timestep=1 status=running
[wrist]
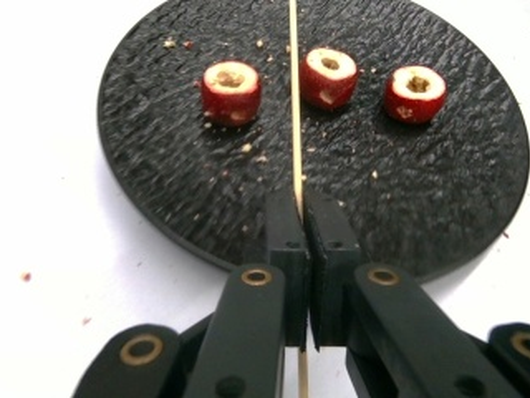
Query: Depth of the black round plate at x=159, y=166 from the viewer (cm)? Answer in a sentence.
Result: The camera sees the black round plate at x=159, y=166 at a depth of 15.3 centimetres.
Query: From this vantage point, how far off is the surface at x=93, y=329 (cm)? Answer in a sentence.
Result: Relative to the camera, the surface at x=93, y=329 sits at a depth of 13.5 centimetres.
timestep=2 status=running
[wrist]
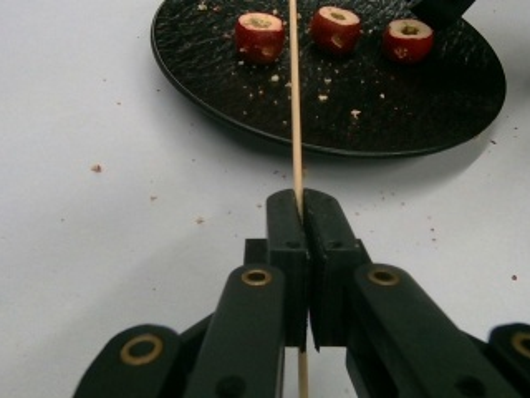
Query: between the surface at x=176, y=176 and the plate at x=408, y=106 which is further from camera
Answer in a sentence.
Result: In this photo, of the surface at x=176, y=176 and the plate at x=408, y=106, the more distant one is the plate at x=408, y=106.
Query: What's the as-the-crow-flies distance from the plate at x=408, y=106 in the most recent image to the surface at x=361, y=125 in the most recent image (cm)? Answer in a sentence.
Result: The vector from the plate at x=408, y=106 in the most recent image to the surface at x=361, y=125 in the most recent image has a length of 3.6 centimetres.
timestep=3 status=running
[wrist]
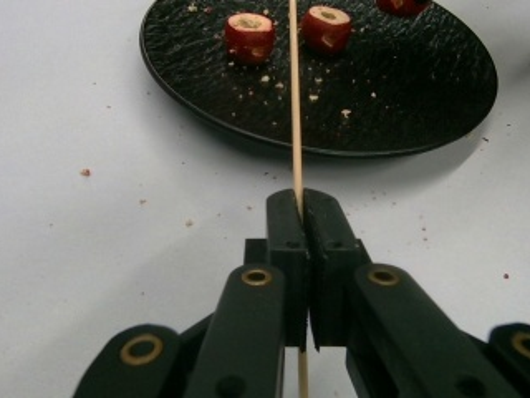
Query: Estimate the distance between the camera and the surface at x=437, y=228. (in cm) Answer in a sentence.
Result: The scene depth at the surface at x=437, y=228 is 16.2 centimetres.
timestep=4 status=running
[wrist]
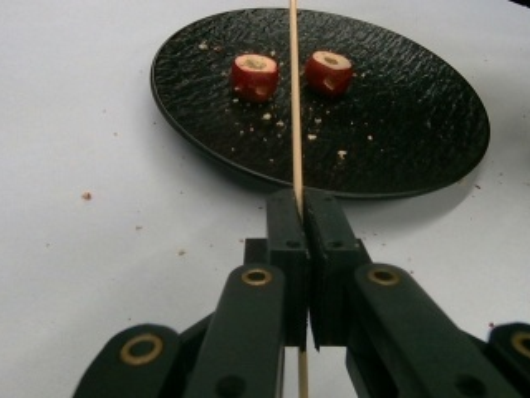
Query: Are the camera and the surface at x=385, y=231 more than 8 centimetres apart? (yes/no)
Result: Yes.
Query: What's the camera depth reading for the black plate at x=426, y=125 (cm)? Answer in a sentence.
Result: Measured from the camera, the black plate at x=426, y=125 is 22.3 centimetres away.
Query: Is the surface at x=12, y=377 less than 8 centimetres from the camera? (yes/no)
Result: No.
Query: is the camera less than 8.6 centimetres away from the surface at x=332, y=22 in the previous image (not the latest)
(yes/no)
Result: No.
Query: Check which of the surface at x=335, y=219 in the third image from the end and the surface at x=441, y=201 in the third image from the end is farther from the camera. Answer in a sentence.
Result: As for the surface at x=335, y=219 in the third image from the end and the surface at x=441, y=201 in the third image from the end, the farther away is the surface at x=441, y=201 in the third image from the end.
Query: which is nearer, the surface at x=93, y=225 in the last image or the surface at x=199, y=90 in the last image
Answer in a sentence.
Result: Of the surface at x=93, y=225 in the last image and the surface at x=199, y=90 in the last image, the lower depth value goes to the surface at x=93, y=225 in the last image.
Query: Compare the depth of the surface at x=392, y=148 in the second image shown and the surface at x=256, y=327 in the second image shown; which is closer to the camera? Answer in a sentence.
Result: Looking at the surface at x=392, y=148 in the second image shown and the surface at x=256, y=327 in the second image shown, what sits nearer the lens is the surface at x=256, y=327 in the second image shown.
